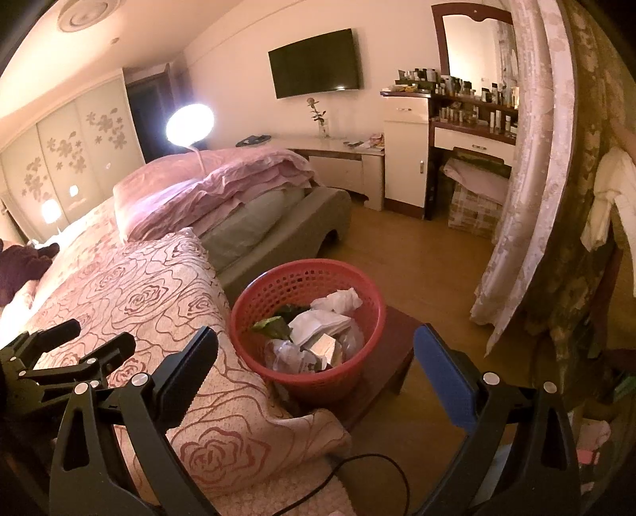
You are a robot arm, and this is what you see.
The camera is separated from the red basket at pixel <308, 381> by twenty-three centimetres.
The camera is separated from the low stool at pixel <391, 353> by forty-three centimetres.
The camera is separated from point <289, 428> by seventeen centimetres.
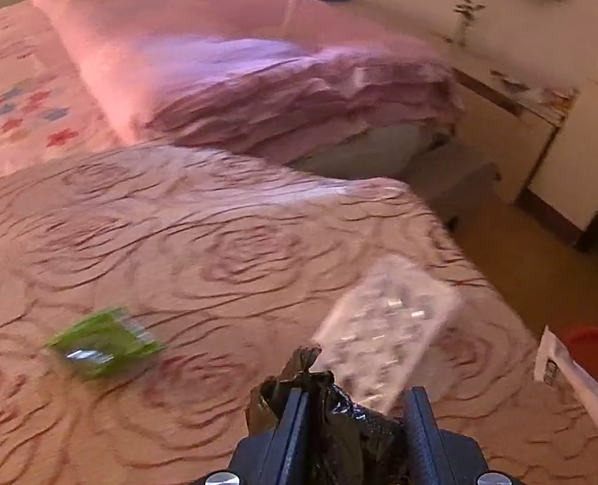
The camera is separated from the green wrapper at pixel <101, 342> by twenty-two centimetres.
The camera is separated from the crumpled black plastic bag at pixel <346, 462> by ten centimetres.
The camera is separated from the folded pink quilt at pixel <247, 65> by seventy centimetres.
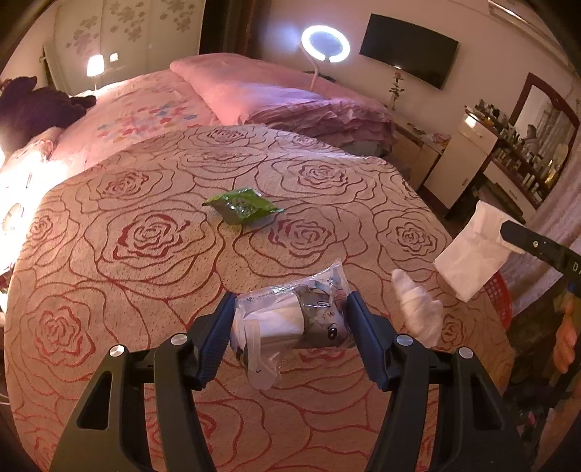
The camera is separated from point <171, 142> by thirty-one centimetres.
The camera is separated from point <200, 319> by nine centimetres.
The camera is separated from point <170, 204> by twenty-one centimetres.
